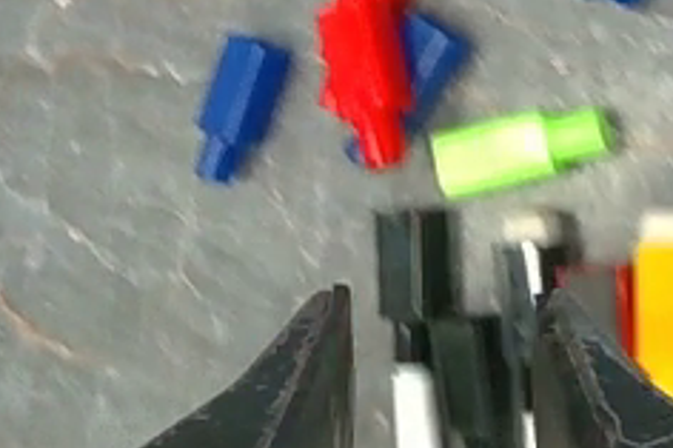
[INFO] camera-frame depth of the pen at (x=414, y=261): 0.23 m
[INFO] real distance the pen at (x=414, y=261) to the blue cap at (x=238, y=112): 0.05 m
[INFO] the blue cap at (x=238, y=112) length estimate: 0.03 m
